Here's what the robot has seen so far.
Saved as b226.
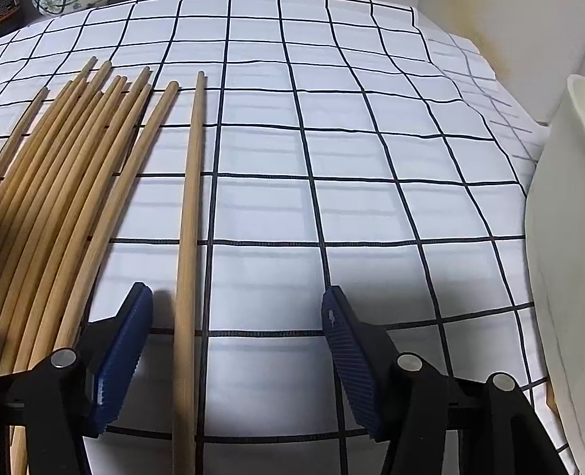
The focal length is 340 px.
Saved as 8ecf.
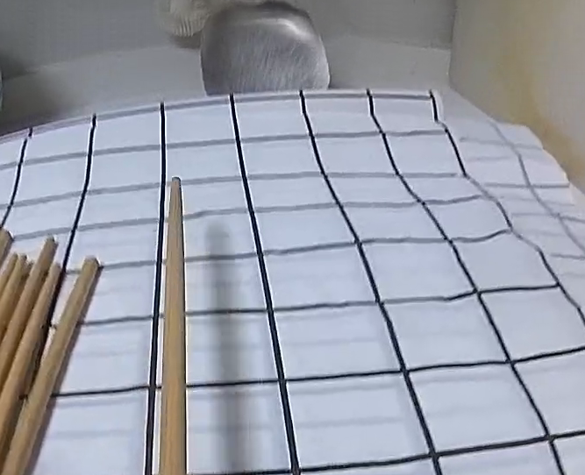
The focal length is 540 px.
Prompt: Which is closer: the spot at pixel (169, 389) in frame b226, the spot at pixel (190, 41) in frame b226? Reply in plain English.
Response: It's the spot at pixel (169, 389) in frame b226.

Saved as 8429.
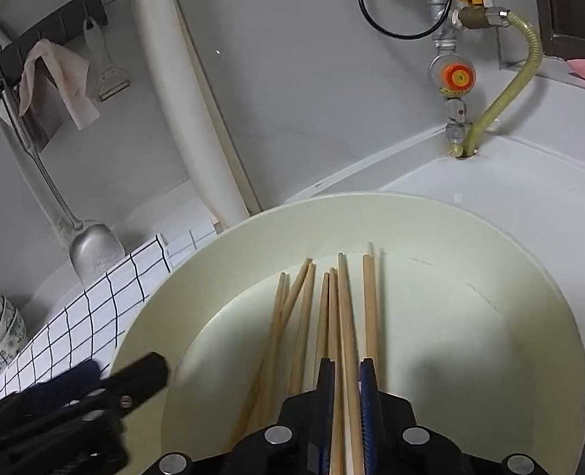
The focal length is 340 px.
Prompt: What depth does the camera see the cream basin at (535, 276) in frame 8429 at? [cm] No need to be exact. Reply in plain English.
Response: Its depth is about 15 centimetres.

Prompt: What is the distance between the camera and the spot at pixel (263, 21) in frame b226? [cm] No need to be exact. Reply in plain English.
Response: Somewhere near 26 centimetres.

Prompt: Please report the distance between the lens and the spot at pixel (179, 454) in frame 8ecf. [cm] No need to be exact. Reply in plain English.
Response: Around 12 centimetres.

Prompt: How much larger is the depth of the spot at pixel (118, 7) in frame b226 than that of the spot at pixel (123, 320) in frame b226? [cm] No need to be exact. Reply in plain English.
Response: Looks like 15 centimetres.

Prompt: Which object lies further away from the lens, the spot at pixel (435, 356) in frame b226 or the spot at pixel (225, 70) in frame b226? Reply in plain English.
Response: The spot at pixel (225, 70) in frame b226 is farther.

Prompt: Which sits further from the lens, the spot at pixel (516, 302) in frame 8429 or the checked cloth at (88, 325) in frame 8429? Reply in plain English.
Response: Farther: the checked cloth at (88, 325) in frame 8429

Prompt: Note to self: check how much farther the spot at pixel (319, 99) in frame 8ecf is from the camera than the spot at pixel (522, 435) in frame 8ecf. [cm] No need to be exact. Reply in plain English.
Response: Approximately 20 centimetres.

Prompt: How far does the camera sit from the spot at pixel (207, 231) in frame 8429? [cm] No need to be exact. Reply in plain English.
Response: Roughly 43 centimetres from the viewpoint.

